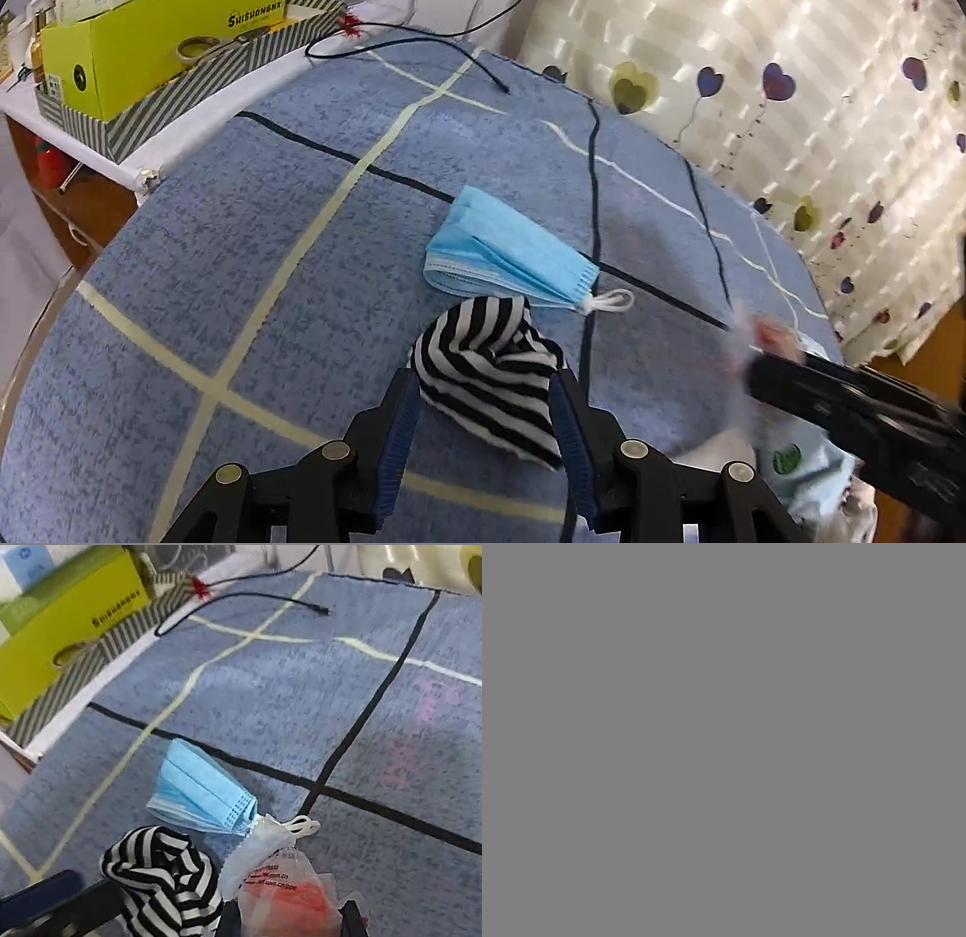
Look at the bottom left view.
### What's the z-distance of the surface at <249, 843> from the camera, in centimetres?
12.9

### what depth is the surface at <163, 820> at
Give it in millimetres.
255

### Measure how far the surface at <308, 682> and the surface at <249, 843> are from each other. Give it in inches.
8.2

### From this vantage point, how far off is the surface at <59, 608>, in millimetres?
437

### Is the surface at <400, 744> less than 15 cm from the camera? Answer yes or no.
No

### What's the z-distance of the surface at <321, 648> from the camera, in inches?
13.5

